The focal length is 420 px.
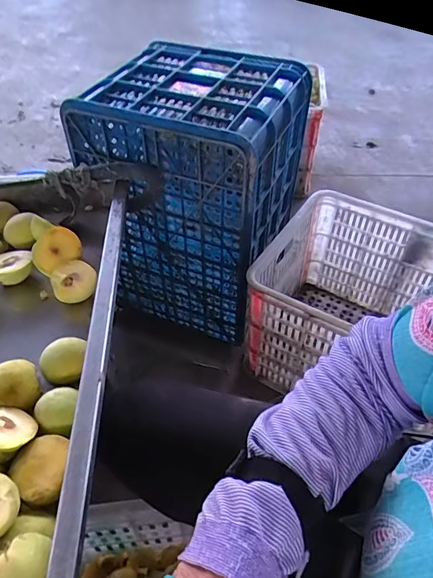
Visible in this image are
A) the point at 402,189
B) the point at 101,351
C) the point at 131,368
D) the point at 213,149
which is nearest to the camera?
the point at 101,351

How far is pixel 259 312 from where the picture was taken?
76.6cm

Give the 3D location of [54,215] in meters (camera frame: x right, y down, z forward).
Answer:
(-0.261, -0.117, 0.680)

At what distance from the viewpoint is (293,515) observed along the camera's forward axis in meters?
0.263

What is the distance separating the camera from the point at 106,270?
53.3 centimetres

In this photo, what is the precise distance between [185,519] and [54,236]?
0.386 meters

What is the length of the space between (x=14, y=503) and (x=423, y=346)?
0.349m

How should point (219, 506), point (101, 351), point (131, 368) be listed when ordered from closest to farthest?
point (219, 506) < point (101, 351) < point (131, 368)

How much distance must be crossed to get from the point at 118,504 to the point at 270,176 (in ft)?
1.764

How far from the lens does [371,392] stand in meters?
0.311

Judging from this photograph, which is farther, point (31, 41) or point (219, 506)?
point (31, 41)

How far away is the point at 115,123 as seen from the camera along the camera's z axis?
0.653 meters

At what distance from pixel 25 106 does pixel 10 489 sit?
61.21 inches

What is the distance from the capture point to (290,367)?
2.705 ft

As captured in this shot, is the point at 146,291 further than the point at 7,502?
Yes

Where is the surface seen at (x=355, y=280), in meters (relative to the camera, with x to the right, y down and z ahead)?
(0.318, -0.020, 0.969)

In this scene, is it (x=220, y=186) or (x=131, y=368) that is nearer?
(x=220, y=186)

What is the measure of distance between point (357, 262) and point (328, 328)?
1.014 ft

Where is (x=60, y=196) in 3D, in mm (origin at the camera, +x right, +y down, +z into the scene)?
(-243, -144, 659)

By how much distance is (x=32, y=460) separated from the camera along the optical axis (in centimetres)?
40.2

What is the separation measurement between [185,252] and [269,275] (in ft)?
0.537

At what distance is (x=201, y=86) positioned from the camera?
2.311ft

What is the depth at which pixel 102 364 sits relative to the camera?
44.3 cm
